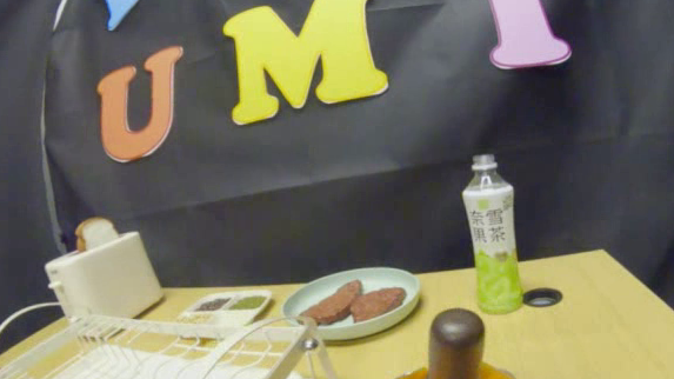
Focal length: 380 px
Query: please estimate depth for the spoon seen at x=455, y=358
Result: roughly 3.4 in
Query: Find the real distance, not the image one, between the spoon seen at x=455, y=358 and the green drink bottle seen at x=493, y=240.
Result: roughly 13.7 in
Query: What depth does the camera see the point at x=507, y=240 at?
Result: roughly 15.7 in
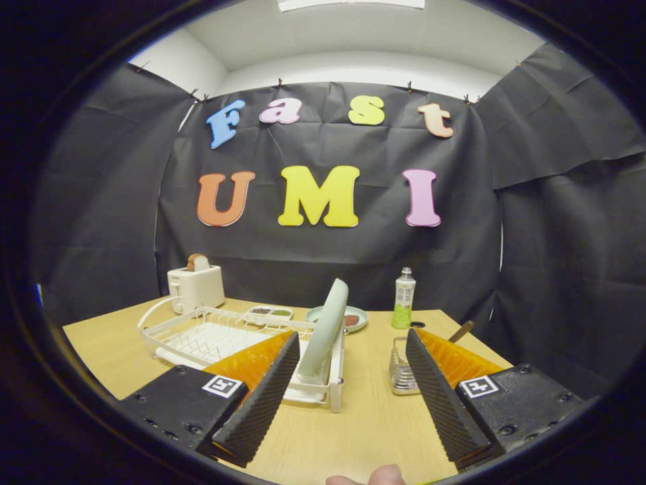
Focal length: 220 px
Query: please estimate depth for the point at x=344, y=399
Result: roughly 10.4 in
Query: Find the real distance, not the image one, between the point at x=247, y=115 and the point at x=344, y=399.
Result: roughly 56.4 in
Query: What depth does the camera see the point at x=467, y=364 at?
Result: roughly 2.9 in
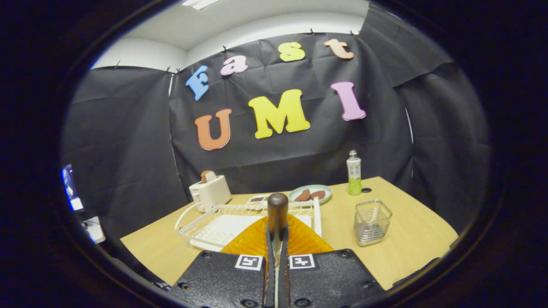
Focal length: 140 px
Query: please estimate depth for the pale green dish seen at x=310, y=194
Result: roughly 26.1 in
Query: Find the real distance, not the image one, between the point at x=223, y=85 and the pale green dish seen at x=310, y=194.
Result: roughly 40.9 in
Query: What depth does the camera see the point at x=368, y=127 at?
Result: roughly 30.2 in
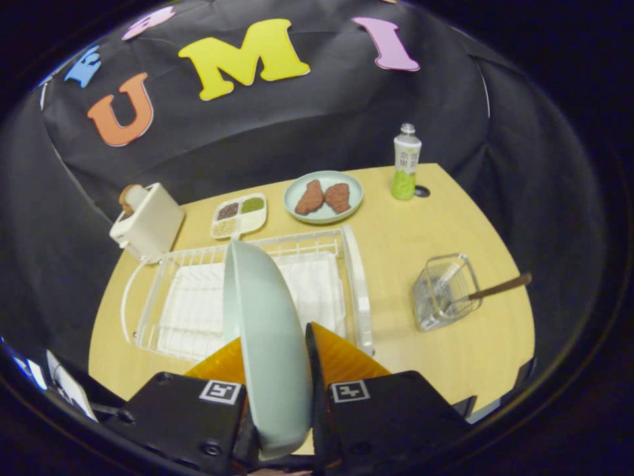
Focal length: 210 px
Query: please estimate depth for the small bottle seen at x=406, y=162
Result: roughly 16.7 in
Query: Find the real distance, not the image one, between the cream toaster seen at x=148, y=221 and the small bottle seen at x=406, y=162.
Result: roughly 26.0 in
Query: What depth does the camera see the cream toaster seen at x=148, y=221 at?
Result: roughly 16.9 in
